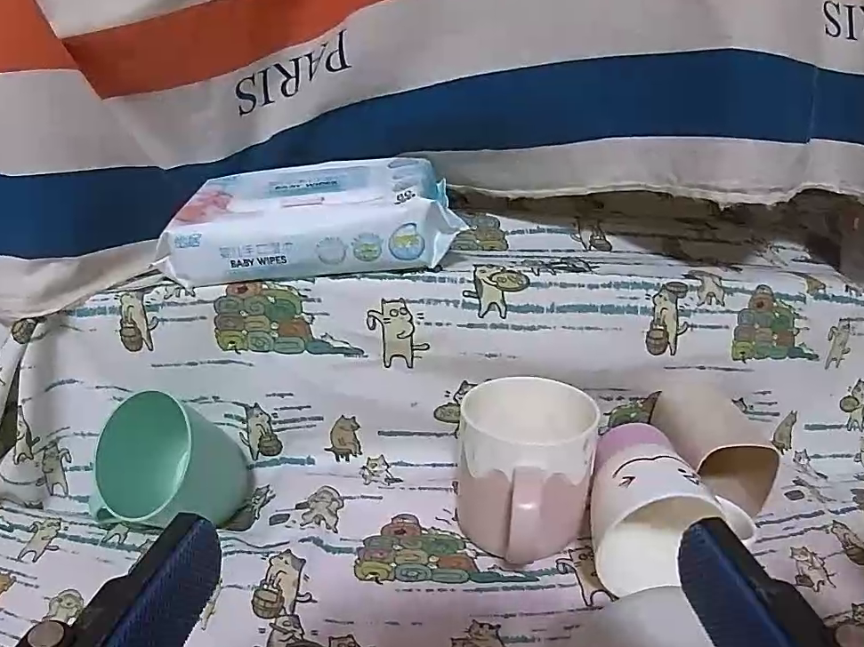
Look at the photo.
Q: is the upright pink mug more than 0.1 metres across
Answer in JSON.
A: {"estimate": false}
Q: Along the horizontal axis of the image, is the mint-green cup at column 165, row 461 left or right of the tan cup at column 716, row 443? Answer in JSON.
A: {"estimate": "left"}
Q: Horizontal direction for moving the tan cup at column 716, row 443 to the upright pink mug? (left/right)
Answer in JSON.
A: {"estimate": "left"}
